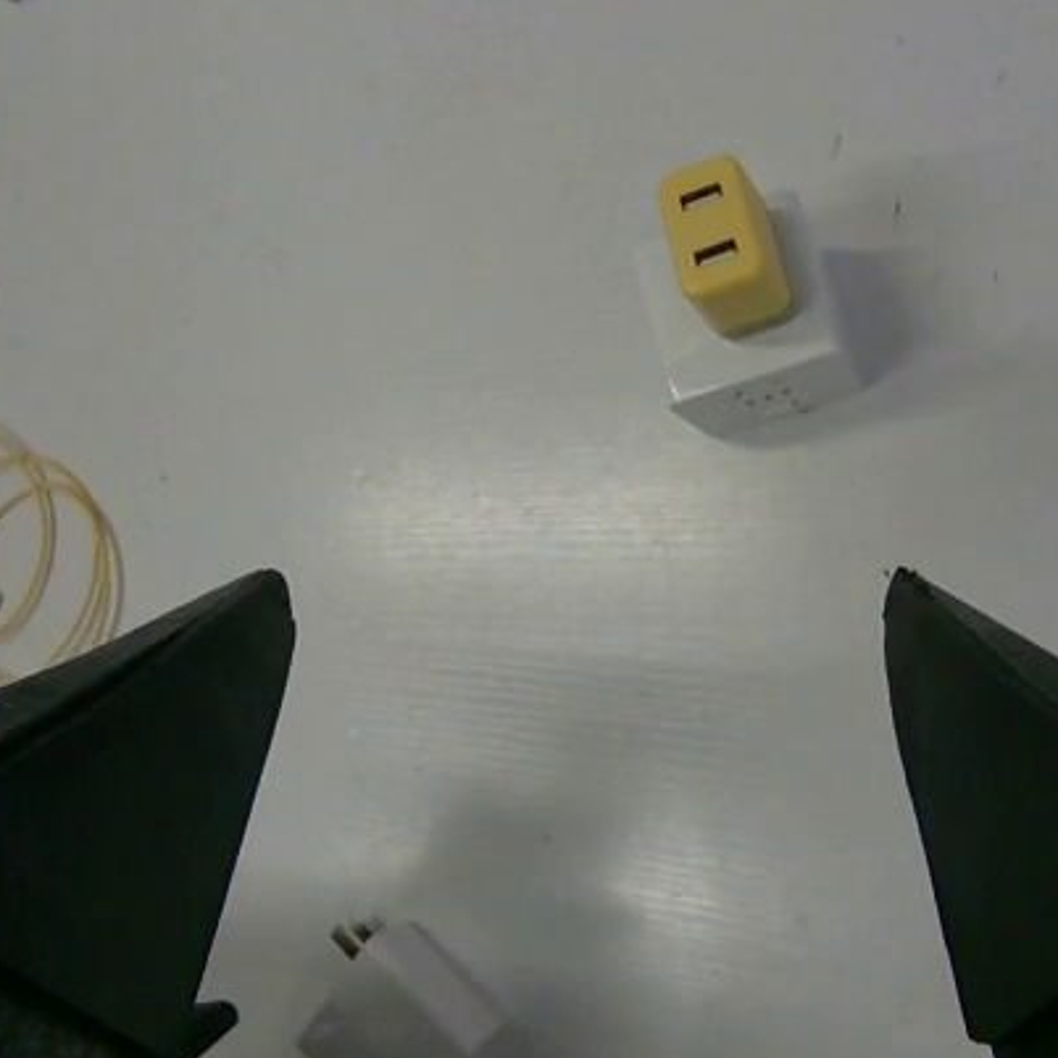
The yellow adapter @ 717,225 measures 3.0 cm across.
Relative to the camera, the white cube socket adapter @ 730,385 sits at a depth of 32.9 cm.
In real life, the yellow adapter @ 717,225 is about 5.2 cm long.
